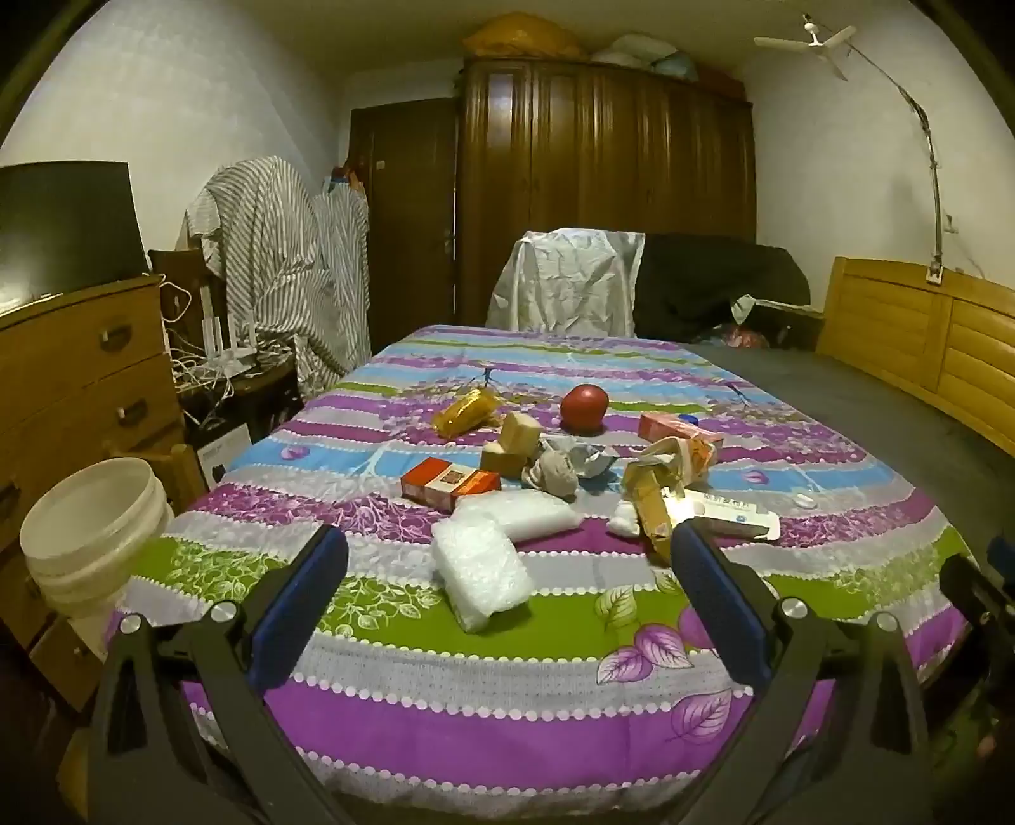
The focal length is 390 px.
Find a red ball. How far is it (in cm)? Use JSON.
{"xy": [583, 408], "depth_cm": 58.4}
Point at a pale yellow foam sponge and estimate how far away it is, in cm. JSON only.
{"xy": [519, 433], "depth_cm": 43.3}
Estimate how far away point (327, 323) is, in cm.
156.9
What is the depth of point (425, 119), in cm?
217.2
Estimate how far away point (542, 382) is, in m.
0.819
